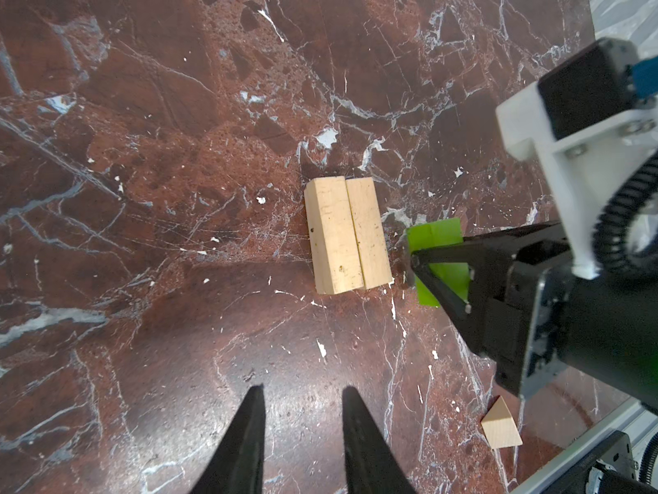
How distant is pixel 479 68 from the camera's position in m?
0.343

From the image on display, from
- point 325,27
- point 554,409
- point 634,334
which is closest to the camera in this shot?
point 634,334

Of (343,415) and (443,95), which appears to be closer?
(343,415)

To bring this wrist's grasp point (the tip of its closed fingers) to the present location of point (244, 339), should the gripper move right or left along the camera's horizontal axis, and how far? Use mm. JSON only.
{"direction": "left", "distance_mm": 49}

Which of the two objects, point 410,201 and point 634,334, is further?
point 410,201

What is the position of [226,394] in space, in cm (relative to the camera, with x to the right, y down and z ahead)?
(-6.7, 8.9, 17.5)

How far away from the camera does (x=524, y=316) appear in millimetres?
135

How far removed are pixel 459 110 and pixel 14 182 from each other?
0.376m

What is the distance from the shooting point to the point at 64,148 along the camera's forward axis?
14.5 cm

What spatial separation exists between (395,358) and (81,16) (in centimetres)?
31.2

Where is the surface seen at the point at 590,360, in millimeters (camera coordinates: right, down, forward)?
(118, 48, 136)

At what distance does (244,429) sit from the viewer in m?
0.072

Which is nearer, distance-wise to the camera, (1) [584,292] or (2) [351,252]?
(1) [584,292]

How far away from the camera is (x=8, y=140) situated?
13.3 centimetres

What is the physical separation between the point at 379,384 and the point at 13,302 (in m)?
0.241

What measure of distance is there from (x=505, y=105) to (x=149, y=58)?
213 millimetres

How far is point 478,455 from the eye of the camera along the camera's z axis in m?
0.281

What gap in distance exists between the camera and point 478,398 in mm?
288

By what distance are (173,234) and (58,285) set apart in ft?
0.204

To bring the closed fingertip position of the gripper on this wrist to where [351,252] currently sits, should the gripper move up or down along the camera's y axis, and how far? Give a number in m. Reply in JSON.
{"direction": "up", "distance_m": 0.047}

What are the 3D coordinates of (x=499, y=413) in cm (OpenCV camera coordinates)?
(16.6, 15.3, 28.7)

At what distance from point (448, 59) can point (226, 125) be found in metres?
0.264

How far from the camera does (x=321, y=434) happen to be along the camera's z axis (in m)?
0.204

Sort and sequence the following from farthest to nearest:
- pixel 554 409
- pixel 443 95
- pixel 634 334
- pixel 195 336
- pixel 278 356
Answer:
1. pixel 554 409
2. pixel 443 95
3. pixel 278 356
4. pixel 195 336
5. pixel 634 334

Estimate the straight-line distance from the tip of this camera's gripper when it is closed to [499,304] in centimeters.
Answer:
10.9

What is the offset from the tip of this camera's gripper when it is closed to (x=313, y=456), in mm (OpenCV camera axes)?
(-4, 90, 106)

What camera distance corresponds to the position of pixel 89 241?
14.6 centimetres
